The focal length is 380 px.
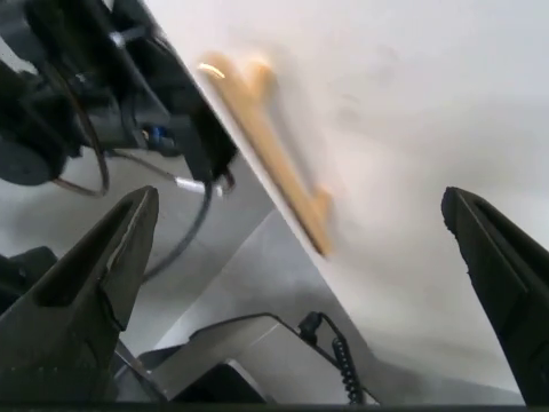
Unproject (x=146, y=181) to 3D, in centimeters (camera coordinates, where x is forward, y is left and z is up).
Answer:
(75.3, 25.6, 4.9)

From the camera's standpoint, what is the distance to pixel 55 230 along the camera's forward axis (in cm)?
67.5

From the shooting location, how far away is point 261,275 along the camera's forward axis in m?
0.914

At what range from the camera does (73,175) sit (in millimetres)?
665

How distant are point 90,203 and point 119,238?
67.4 centimetres

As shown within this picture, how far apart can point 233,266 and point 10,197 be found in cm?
51.1

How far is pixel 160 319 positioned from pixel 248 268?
24.8 cm

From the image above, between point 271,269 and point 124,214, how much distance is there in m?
0.822

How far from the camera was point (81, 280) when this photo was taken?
83 mm

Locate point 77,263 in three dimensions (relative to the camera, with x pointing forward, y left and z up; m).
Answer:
(0.085, 0.045, -0.013)

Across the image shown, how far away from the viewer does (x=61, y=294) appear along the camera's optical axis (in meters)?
0.079

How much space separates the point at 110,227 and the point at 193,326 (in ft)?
2.873

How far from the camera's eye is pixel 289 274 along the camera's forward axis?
34.73 inches

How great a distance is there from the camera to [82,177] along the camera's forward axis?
26.45 inches

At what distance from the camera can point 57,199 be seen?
654 mm

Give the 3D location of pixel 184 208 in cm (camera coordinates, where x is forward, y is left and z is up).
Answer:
(83.0, 19.8, -0.6)

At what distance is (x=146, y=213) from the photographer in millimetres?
110
